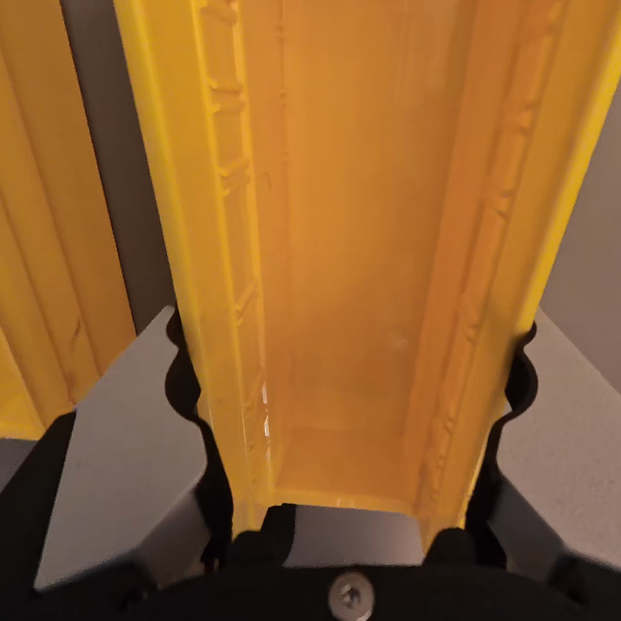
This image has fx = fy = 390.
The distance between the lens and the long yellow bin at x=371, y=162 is 0.187 m.
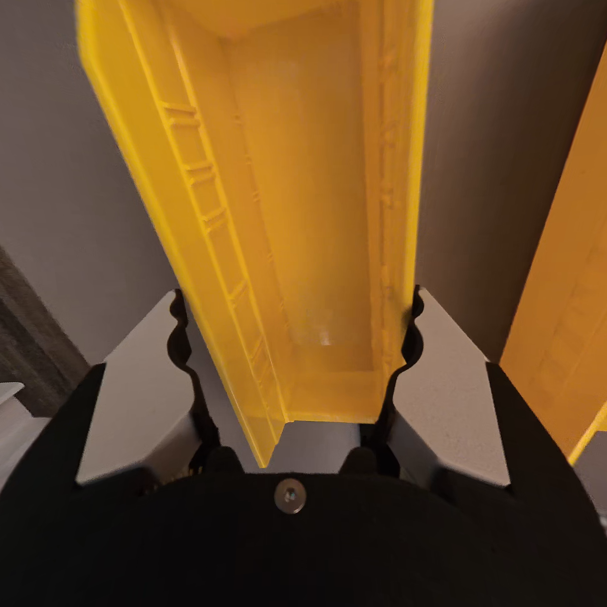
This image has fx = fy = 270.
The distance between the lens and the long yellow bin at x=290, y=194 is 0.193 m.
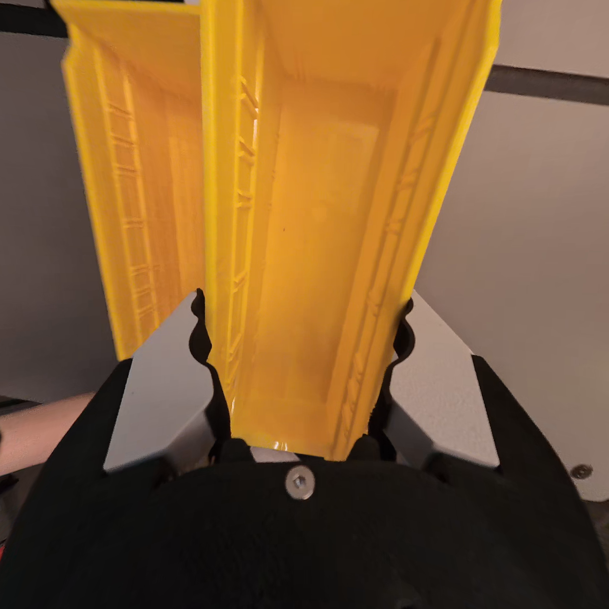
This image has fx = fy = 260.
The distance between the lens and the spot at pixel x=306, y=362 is 0.251 m.
